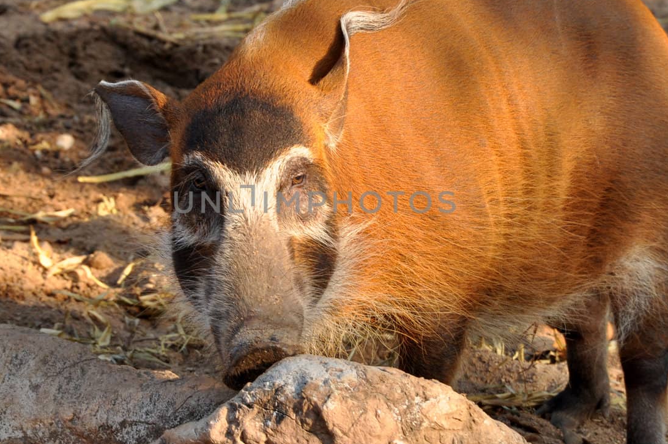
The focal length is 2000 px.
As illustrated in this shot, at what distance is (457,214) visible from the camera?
6552 millimetres

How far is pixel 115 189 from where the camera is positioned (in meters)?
10.5

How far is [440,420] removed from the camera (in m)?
4.76

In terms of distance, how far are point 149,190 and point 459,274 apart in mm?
4021

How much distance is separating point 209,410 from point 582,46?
7.90ft

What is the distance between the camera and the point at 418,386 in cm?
483

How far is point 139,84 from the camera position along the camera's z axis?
668 centimetres

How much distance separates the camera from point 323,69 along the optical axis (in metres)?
6.36

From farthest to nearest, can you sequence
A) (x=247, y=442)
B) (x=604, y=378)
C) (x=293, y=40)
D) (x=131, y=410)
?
(x=604, y=378) → (x=293, y=40) → (x=131, y=410) → (x=247, y=442)

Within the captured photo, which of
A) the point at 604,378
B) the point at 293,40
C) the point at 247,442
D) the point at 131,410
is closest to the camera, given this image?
the point at 247,442

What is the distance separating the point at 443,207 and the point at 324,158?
19.3 inches

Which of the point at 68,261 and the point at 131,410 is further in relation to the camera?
the point at 68,261

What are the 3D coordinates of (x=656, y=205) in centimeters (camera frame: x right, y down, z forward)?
(116, -6, 721)

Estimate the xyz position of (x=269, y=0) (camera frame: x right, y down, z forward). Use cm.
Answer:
(-46, -157, 1413)

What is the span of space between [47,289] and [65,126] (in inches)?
113

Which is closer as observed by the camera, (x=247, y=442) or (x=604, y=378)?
(x=247, y=442)

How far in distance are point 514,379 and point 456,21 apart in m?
2.27

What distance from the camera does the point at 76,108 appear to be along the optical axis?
11.7m

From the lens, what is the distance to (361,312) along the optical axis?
6.74 meters

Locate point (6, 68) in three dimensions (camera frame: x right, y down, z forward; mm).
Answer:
(-1970, -920, 12001)

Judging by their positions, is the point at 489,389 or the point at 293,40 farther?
the point at 489,389

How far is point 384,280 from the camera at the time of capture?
662 centimetres

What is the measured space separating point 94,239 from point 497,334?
2738mm
